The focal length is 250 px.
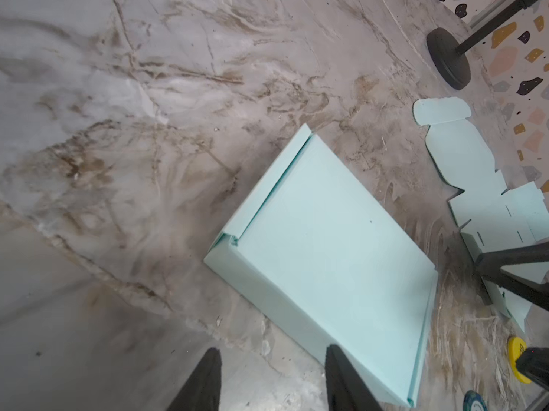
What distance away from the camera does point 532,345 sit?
34.4 cm

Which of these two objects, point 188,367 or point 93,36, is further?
point 93,36

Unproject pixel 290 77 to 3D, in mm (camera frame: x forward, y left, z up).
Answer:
(249, -15, 114)

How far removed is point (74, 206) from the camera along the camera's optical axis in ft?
0.431

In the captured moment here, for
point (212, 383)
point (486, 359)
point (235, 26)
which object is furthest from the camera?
point (486, 359)

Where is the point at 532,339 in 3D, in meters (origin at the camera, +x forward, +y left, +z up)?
(0.349, -0.367, -0.179)

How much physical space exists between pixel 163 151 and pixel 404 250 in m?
0.184

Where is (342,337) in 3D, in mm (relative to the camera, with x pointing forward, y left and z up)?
(138, -39, -70)

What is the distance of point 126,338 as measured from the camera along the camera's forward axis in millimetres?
124

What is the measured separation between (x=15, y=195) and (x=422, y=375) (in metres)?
0.315

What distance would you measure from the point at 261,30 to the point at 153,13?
0.098 m

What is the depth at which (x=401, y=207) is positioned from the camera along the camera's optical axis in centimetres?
27.9

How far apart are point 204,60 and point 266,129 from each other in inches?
2.71

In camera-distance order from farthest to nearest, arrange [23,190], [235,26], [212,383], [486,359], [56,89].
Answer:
[486,359] > [235,26] > [56,89] > [23,190] > [212,383]

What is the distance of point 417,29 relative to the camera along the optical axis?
463mm

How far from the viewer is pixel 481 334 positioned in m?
0.287

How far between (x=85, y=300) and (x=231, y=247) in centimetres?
7.6

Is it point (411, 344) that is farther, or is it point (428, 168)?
point (428, 168)

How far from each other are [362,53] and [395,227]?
0.247 meters

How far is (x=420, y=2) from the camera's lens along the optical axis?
0.513 metres

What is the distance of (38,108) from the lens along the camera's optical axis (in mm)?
137

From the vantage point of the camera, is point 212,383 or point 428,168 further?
point 428,168

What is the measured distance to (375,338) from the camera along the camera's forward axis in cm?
15.0
